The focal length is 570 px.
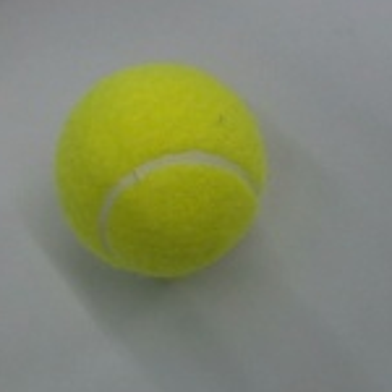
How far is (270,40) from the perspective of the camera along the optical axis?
10.10 inches

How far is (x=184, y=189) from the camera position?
0.154m

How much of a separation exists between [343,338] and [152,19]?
0.162 metres

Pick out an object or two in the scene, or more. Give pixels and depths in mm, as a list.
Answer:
- ball (160, 171): 152 mm

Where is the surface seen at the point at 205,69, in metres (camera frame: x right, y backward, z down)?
(0.004, -0.248, -0.055)

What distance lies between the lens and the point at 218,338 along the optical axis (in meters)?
0.191

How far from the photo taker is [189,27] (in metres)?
0.260

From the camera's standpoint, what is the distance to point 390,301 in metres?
0.199

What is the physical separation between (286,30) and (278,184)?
0.082 metres

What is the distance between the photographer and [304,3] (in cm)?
26.8

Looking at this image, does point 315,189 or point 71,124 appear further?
point 315,189

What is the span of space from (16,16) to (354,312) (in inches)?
7.69

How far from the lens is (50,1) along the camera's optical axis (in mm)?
266

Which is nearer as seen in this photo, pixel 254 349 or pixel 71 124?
pixel 71 124

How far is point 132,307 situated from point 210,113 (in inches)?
2.97

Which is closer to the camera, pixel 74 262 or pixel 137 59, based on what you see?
pixel 74 262

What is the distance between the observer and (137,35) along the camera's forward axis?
0.257 meters

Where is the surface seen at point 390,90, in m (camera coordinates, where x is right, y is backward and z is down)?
(0.082, -0.244, -0.045)
